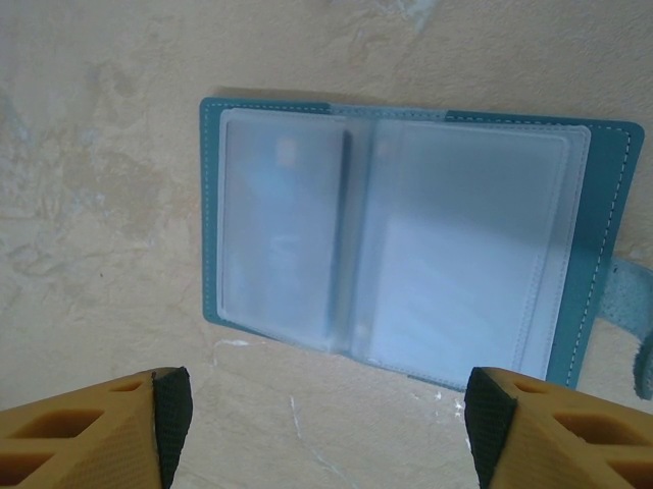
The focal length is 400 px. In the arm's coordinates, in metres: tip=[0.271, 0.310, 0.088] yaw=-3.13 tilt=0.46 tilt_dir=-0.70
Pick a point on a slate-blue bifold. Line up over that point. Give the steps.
Slate-blue bifold: at (408, 234)
Spot straight below the gripper: (389, 301)
Offset right in the image: about 0.006 m
Offset up in the image: about 0.027 m
Image right, in the arm's axes = (cos(yaw), sin(yaw)) = (cos(-3.13), sin(-3.13)) = (-1.000, -0.012)
Image up, in the arm's axes = (-sin(yaw), cos(yaw)) = (0.012, -1.000)
Move = offset right * image right + offset up * image up = 0.006 * (-1.000, -0.012) + 0.027 * (0.012, -1.000) = (-0.006, -0.027) m
New position = tip + move = (0.271, 0.310) + (-0.006, -0.027) = (0.265, 0.283) m
Length of the move = sqrt((-0.006)^2 + (-0.027)^2) = 0.028 m
Lined up before the move (within 0.02 m)? 0.028 >= 0.02, so no
